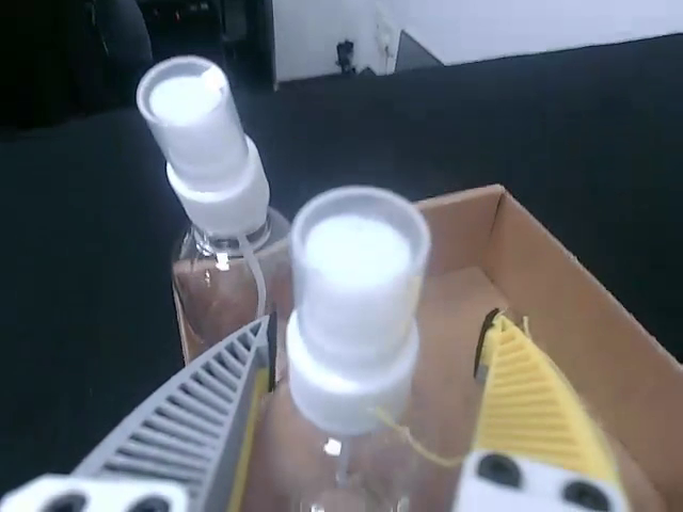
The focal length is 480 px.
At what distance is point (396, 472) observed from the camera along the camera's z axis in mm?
199

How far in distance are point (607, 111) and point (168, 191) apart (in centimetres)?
37.0

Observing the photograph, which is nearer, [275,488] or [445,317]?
[275,488]

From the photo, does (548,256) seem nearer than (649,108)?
Yes

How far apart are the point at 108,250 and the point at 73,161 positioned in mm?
108

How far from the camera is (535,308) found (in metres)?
0.24

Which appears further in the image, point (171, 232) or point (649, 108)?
point (649, 108)

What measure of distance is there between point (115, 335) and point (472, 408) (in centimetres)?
17.7

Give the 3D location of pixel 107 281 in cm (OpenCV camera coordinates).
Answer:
(-12.5, 1.8, 27.5)

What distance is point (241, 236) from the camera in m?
0.13

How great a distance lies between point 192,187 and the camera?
0.11 metres

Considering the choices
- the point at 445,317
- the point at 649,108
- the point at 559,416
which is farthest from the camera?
the point at 649,108

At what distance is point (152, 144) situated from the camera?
1.233 feet

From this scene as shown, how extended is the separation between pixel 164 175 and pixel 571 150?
0.31 metres

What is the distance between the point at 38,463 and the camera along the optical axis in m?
0.20

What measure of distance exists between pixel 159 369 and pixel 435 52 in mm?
1148

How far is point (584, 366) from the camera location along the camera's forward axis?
218mm

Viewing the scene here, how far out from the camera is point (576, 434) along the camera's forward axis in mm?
87

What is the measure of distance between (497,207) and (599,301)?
64 millimetres

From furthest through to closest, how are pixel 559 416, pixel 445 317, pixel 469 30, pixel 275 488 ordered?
1. pixel 469 30
2. pixel 445 317
3. pixel 275 488
4. pixel 559 416

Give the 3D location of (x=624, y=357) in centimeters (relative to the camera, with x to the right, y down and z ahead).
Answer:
(11.8, 4.3, 19.5)

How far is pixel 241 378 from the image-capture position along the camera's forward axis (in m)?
0.10

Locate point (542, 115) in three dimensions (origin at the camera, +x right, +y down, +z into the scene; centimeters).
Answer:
(18.2, -11.4, 41.6)
